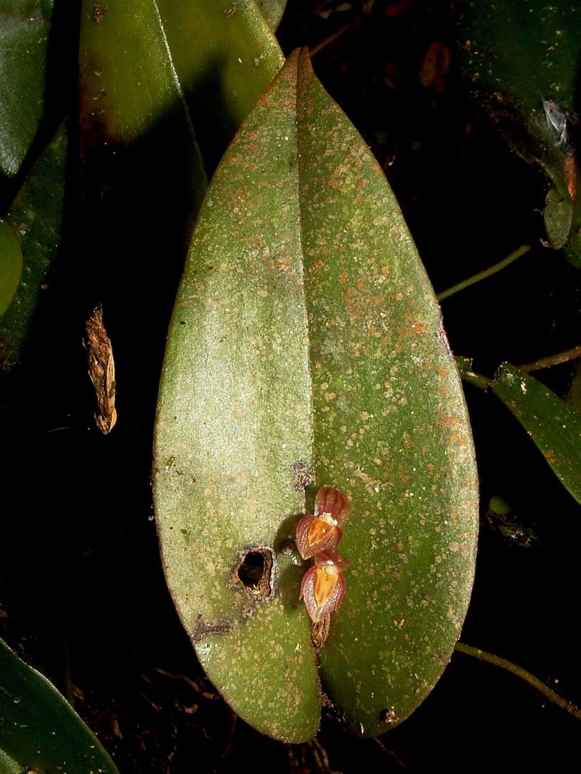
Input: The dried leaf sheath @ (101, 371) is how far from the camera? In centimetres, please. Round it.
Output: about 12 centimetres
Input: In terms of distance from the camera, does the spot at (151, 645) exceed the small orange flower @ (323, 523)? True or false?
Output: true
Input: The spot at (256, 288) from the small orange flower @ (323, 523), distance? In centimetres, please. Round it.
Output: about 3 centimetres
